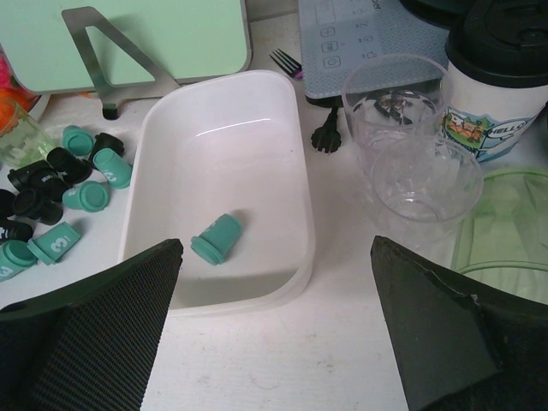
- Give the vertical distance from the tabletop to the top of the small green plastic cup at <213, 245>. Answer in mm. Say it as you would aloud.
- thirty-five millimetres
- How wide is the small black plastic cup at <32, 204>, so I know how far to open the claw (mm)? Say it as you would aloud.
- thirty millimetres
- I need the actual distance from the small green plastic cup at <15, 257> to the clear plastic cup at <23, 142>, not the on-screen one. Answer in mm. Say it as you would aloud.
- one hundred fifty-six millimetres
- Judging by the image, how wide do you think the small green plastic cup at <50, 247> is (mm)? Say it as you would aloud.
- twenty-nine millimetres
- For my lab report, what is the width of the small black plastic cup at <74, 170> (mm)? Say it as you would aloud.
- twenty-nine millimetres
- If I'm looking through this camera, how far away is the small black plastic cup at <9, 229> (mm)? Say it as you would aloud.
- three hundred seventy-five millimetres
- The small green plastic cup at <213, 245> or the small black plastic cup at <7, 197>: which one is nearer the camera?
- the small green plastic cup
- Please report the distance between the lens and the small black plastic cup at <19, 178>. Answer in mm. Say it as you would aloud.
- four hundred nine millimetres
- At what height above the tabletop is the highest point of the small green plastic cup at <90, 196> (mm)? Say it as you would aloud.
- thirty-three millimetres
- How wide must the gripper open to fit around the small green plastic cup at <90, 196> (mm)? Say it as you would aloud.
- thirty-one millimetres
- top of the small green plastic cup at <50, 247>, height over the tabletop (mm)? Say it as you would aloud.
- thirty-four millimetres
